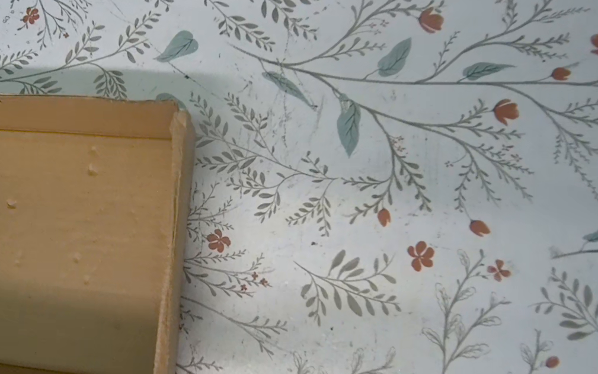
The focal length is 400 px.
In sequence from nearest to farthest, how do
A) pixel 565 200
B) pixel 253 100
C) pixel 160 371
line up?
pixel 160 371 < pixel 253 100 < pixel 565 200

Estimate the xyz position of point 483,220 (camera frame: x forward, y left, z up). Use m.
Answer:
(0.292, -0.109, -0.021)

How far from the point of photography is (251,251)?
26.3cm

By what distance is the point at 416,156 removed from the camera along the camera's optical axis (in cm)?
29.4

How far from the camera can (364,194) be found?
0.283m

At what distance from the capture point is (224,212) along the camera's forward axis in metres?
0.265

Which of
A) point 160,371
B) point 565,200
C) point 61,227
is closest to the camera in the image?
point 160,371

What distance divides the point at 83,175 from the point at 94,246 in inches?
1.85

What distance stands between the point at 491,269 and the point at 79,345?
265 millimetres

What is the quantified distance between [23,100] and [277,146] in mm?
165

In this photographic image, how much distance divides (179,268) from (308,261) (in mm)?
84

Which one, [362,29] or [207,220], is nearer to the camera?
[207,220]

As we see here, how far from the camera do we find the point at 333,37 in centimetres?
30.0

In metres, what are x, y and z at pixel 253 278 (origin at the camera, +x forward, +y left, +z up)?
(0.260, 0.031, -0.056)

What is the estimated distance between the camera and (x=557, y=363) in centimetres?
28.3

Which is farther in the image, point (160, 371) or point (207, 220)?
point (207, 220)

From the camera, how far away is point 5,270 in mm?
228

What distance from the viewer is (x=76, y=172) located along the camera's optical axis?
249mm

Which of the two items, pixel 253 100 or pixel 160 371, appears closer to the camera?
pixel 160 371

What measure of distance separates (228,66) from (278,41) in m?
0.038

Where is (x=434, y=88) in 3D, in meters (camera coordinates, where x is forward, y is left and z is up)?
(0.304, -0.084, 0.061)

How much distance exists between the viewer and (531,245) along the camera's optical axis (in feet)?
0.965

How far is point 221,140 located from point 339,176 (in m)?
0.082
